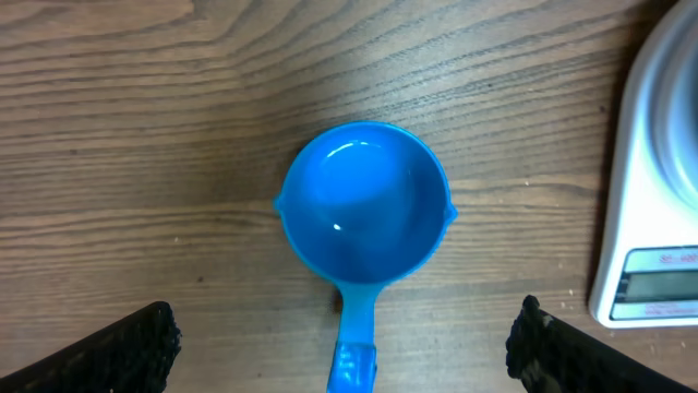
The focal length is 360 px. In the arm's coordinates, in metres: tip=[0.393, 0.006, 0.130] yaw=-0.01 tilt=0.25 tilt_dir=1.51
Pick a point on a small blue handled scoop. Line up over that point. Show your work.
Small blue handled scoop: at (364, 206)
Spot straight below the gripper: (345, 207)
Error right in the picture: about 0.012 m
Error up in the picture: about 0.000 m
Picture right, in the arm's axes = (cos(yaw), sin(yaw)) = (cos(-0.01), sin(-0.01)) = (1.000, -0.010)
Picture up, in the arm's axes = (-sin(yaw), cos(yaw)) = (0.010, 1.000)
Move = error right * picture right + error up * picture up = 0.012 * (1.000, -0.010) + 0.000 * (0.010, 1.000) = (0.012, 0.000) m
Goal = tip + move = (0.393, 0.006) + (0.012, 0.000) = (0.405, 0.006) m
Distance to move = sqrt(0.012^2 + 0.000^2) = 0.012 m
Lined up already (within 0.02 m)? 0.012 < 0.02, so yes
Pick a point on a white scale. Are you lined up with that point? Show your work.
White scale: at (646, 284)
Spot straight below the gripper: (345, 207)
Error right in the picture: about 0.194 m
Error up in the picture: about -0.046 m
Picture right, in the arm's axes = (cos(yaw), sin(yaw)) = (cos(-0.01), sin(-0.01)) = (1.000, -0.010)
Picture up, in the arm's axes = (-sin(yaw), cos(yaw)) = (0.010, 1.000)
Move = error right * picture right + error up * picture up = 0.194 * (1.000, -0.010) + (-0.046) * (0.010, 1.000) = (0.194, -0.048) m
Goal = tip + move = (0.393, 0.006) + (0.194, -0.048) = (0.587, -0.042) m
Distance to move = sqrt(0.194^2 + (-0.048)^2) = 0.200 m
Lined up (within 0.02 m)? 0.200 >= 0.02, so no
